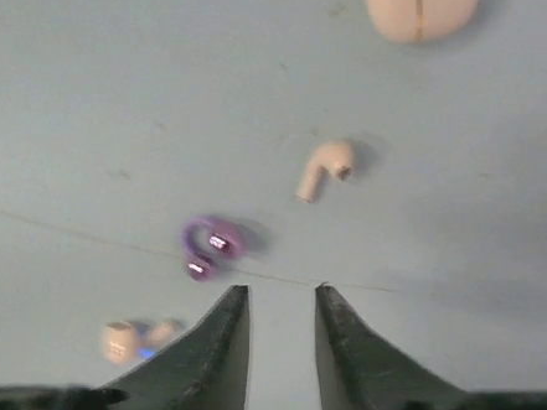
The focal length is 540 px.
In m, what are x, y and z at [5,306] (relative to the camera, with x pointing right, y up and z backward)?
(-0.114, -0.043, -0.225)

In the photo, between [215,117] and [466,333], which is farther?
[466,333]

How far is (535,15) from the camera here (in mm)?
235

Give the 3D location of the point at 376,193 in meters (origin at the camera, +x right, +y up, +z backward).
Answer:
(0.047, 0.005, -0.246)

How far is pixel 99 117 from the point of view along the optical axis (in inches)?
8.27

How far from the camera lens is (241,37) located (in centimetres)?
21.2

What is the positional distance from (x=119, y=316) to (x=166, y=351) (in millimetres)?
153

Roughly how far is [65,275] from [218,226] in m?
0.068

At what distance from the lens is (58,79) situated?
20.3cm

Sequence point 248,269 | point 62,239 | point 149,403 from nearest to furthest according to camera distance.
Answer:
point 149,403 < point 62,239 < point 248,269

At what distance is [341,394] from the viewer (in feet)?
0.288

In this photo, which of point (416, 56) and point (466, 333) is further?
point (466, 333)

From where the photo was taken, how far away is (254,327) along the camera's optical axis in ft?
0.832

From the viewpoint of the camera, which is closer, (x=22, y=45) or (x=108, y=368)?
(x=22, y=45)

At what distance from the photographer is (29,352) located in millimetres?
234

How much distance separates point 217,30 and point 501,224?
6.55 inches

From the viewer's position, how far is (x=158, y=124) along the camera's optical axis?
0.216 meters

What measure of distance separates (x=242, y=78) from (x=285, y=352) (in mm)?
133

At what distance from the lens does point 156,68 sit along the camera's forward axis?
20.9 cm

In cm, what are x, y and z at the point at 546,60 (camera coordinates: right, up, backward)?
(12.4, 6.6, -24.3)

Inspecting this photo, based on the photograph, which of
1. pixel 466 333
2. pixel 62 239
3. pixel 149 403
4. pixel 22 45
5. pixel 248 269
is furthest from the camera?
pixel 466 333

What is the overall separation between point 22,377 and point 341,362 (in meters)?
0.196

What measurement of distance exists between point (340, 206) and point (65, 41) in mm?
130
